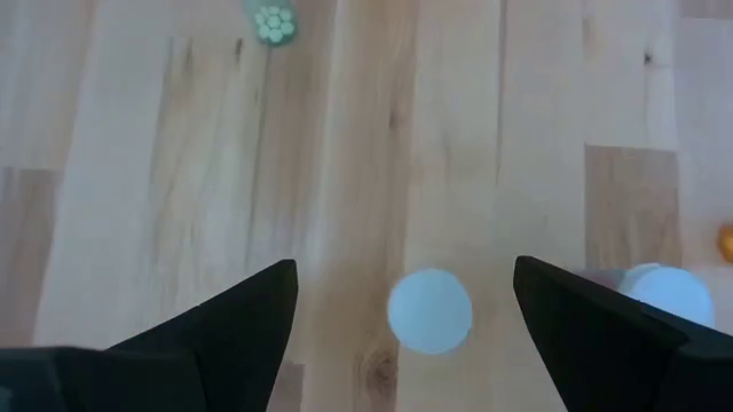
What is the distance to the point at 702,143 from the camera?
18.7 cm

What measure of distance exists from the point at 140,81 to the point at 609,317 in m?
0.22

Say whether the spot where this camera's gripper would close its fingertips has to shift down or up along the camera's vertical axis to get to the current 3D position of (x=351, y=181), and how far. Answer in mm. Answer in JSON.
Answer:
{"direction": "up", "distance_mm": 33}

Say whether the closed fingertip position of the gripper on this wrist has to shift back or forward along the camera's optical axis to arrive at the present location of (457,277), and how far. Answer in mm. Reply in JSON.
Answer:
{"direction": "forward", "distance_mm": 70}

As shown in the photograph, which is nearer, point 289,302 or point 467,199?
point 289,302

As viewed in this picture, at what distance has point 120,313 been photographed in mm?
179

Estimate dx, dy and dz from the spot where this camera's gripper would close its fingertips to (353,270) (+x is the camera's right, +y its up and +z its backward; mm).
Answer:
(-18, -11, -71)

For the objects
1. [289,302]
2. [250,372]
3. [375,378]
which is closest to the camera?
[250,372]

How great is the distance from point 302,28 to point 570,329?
189mm

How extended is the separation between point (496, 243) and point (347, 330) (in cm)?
8.3

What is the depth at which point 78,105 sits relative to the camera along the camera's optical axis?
190 mm

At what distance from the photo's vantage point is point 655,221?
181 mm

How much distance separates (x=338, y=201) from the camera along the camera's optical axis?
0.18m

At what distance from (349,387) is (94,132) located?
18.1 cm

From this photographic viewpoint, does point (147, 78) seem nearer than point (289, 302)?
No

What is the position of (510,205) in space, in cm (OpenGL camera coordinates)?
(7.0, 0.2, -18.4)

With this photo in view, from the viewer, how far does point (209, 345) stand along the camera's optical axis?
0.203ft

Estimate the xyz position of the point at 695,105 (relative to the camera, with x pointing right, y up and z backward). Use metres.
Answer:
(0.169, 0.054, -0.190)

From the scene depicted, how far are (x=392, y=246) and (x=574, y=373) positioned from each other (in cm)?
10.9

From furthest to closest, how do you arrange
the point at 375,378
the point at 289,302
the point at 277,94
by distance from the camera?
the point at 277,94
the point at 375,378
the point at 289,302

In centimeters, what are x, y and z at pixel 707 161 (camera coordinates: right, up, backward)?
(17.0, 2.4, -18.5)

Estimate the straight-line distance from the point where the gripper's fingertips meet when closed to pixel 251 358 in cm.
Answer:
4.9

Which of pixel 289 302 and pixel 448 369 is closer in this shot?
pixel 289 302

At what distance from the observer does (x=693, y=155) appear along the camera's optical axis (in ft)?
0.61

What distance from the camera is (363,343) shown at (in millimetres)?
175

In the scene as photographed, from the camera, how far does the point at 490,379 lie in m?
0.17

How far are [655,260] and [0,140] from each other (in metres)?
0.33
